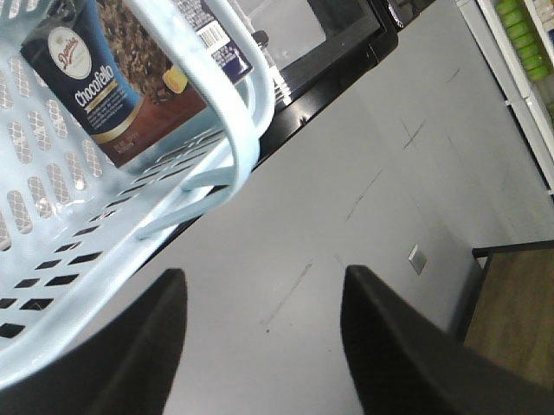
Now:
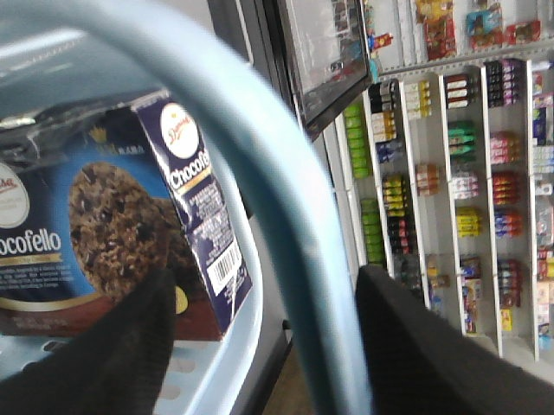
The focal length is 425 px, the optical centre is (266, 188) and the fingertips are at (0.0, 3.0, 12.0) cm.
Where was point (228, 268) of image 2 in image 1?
[211, 42]
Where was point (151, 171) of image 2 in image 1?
out of view
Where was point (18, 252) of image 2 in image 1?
[96, 92]
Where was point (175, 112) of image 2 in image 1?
out of view
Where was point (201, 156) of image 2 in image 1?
out of view
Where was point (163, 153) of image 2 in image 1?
out of view
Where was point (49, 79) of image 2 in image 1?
out of view
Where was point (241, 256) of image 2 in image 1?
[227, 35]
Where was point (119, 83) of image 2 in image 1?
out of view
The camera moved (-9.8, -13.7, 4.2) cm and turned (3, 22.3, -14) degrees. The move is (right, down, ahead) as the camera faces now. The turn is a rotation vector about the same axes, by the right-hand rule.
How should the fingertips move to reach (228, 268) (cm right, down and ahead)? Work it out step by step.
In image 1: (211, 42)
Lens distortion: small
With the camera's turn undone = (211, 42) rotated by (-3, -22.3, 14) degrees = (70, 19)
Shift in y = 19 - 268 = -249 px
Pixels from centre = 19 - 188 = -169 px
Depth = (focal length · move down - pixels from centre · move ahead) / shift = (425 · (-13.7) - (-169) · 4.2) / (-249) = (-5822.5 - (-709.8)) / (-249) = -5112.7 / (-249) = 20.5 cm
Right of the camera = (x - centre x) · depth / focal length = (228 - 266) · 20.5 / 425 = -1.8 cm
Down from the camera = (y - centre y) · depth / focal length = (268 - 188) · 20.5 / 425 = 3.9 cm
From the fingertips = (right, down, depth) - fingertips = (-1.8, 3.9, 20.5) - (0.0, 3.0, 12.0) = (-1.8, 0.9, 8.5) cm
Between the fingers? no
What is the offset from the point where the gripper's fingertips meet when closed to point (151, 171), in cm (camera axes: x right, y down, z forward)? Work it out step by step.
In image 1: out of view, so can't triangulate
Depth by eye ≈ 17.6 cm
Right of the camera = (x - centre x) · depth / focal length = (151 - 266) · 17.6 / 425 = -4.8 cm
Down from the camera = (y - centre y) · depth / focal length = (171 - 188) · 17.6 / 425 = -0.7 cm
From the fingertips = (right, down, depth) - fingertips = (-4.8, -0.7, 17.6) - (0.0, 3.0, 12.0) = (-4.8, -3.7, 5.6) cm
Between the fingers? no
